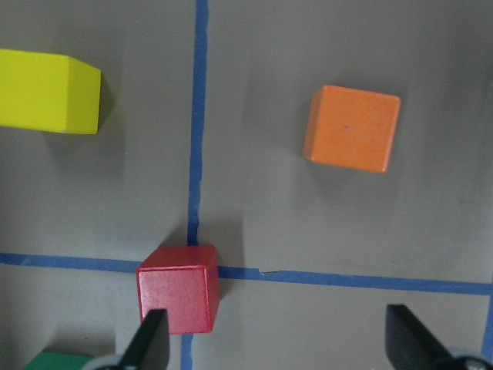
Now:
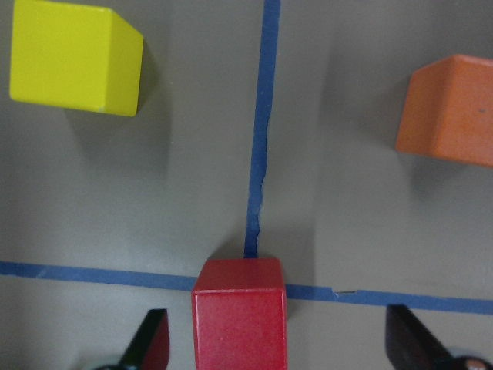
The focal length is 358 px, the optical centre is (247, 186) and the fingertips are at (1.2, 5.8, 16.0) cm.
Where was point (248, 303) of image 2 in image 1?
[180, 277]
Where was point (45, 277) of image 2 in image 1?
[28, 264]
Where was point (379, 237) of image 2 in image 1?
[294, 227]
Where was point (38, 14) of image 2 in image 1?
[13, 60]
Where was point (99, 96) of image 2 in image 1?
[61, 122]
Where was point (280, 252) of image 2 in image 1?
[216, 240]
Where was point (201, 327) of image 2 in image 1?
[144, 297]
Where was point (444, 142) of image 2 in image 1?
[321, 151]
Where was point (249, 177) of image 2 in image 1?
[188, 180]
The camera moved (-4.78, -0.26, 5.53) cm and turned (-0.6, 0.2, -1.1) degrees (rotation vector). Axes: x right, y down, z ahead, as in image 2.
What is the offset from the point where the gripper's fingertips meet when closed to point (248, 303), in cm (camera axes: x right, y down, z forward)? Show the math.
In image 1: (180, 277)
Lens distortion: small
With the camera's turn undone = (180, 277) rotated by (0.6, -0.2, 1.1) degrees = (177, 272)
Disparity in x = 177 - 248 = -71 px
Pixels from centre = 177 - 247 = -70 px
Depth = (focal length * move right - pixels from centre * move ahead) / disparity = (358 * (-4.78) - (-70) * 5.53) / (-71) = (-1711.24 - (-387.1)) / (-71) = -1324.14 / (-71) = 18.6 cm
Right of the camera = (x - centre x) * depth / focal length = (248 - 247) * 18.6 / 358 = 0.1 cm
Down from the camera = (y - centre y) * depth / focal length = (303 - 186) * 18.6 / 358 = 6.1 cm
From the fingertips = (right, down, depth) - fingertips = (0.1, 6.1, 18.6) - (1.2, 5.8, 16.0) = (-1.1, 0.3, 2.6) cm
Is that point where the fingertips would close? no
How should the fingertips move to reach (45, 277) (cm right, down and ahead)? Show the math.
In image 1: (28, 264)
Lens distortion: small
With the camera's turn undone = (28, 264) rotated by (0.6, -0.2, 1.1) degrees = (25, 256)
Disparity in y = 256 - 277 = -21 px
Pixels from centre = 256 - 186 = 70 px
Depth = (focal length * move down - pixels from centre * move ahead) / disparity = (358 * (-0.26) - 70 * 5.53) / (-21) = (-93.08 - 387.1) / (-21) = -480.18 / (-21) = 22.9 cm
Right of the camera = (x - centre x) * depth / focal length = (45 - 247) * 22.9 / 358 = -12.9 cm
Down from the camera = (y - centre y) * depth / focal length = (277 - 186) * 22.9 / 358 = 5.8 cm
From the fingertips = (right, down, depth) - fingertips = (-12.9, 5.8, 22.9) - (1.2, 5.8, 16.0) = (-14.1, 0.0, 6.9) cm
Is that point where the fingertips would close? no
